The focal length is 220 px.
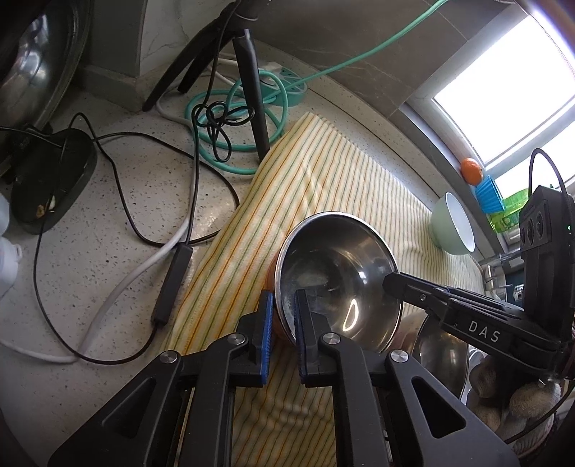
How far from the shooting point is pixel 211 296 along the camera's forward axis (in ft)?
0.50

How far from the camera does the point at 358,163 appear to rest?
0.29 metres

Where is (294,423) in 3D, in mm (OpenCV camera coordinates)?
(9, 156, 138)

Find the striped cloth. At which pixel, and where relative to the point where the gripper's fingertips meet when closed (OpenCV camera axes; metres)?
[323,172], offset (0.047, -0.111, 0.115)

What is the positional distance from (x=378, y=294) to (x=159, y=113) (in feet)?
1.07

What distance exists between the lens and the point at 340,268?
18.2cm

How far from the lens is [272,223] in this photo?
0.633 feet

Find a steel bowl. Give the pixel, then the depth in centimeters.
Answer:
(338, 273), 18.2 centimeters

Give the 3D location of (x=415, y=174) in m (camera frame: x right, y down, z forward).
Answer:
(0.315, -0.155, 0.445)

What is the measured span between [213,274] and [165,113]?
0.716 feet

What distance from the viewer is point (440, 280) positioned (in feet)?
0.93

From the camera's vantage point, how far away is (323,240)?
174mm

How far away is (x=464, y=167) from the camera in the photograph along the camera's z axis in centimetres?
40.5

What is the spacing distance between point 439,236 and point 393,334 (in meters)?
0.23

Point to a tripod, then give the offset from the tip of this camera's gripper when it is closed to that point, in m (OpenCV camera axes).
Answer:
(252, 72), offset (-0.028, -0.186, 0.027)

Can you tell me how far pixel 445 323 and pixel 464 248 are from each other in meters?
0.26

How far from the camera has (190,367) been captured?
0.06 m

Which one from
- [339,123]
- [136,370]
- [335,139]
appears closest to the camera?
[136,370]

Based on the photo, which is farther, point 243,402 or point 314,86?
point 314,86

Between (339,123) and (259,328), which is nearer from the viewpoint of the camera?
(259,328)
